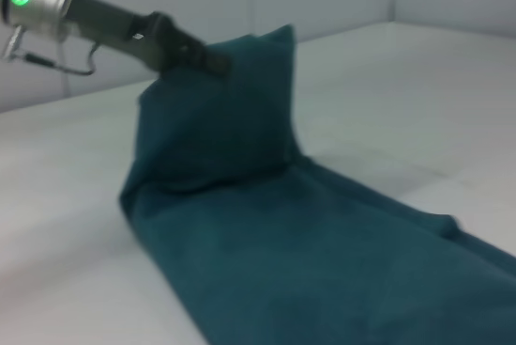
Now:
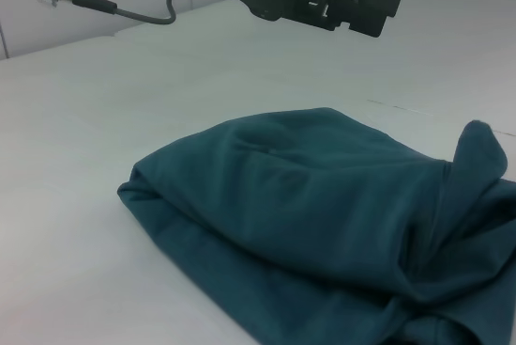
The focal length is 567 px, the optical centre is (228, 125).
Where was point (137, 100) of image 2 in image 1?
hidden
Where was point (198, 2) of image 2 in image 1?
hidden
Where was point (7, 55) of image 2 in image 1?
[67, 95]
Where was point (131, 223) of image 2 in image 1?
[173, 300]
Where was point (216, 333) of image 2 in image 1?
out of view
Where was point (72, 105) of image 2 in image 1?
[124, 155]
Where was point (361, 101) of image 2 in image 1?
[427, 172]
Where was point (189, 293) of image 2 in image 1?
out of view
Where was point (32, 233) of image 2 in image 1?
[71, 302]
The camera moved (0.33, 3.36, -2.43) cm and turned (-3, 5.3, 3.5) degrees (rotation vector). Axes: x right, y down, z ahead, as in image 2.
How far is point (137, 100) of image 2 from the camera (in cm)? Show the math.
In image 1: hidden, so can't triangulate
Estimated depth ~ 70.1 cm
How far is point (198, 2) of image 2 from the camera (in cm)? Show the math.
In image 1: hidden, so can't triangulate
Estimated depth ~ 117.4 cm
